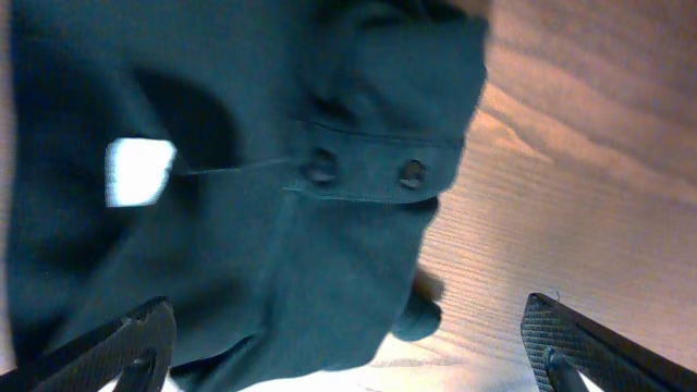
Is the dark cloth seen at (x=240, y=219) beyond where the jaws end up after a 4cm advance along their pointing direction? Write 1 for yes and 0 for no.
1
How much reach is still needed along the approach axis to get level with the white tag seen at (x=140, y=172)?
12cm.
L/R offset to the white tag seen at (x=140, y=172) from the tips?
Left 12cm.
